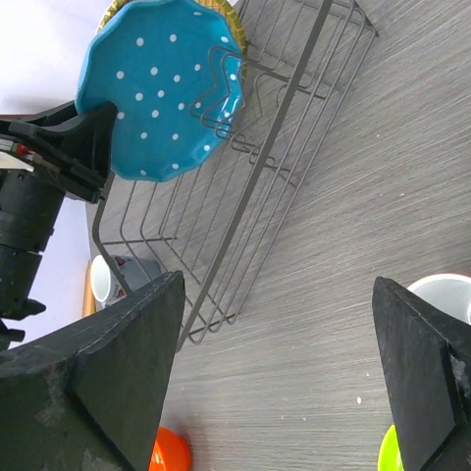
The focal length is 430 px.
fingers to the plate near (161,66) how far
The straight-line distance between the gripper tips and the plate near (161,66) is 366 millimetres.
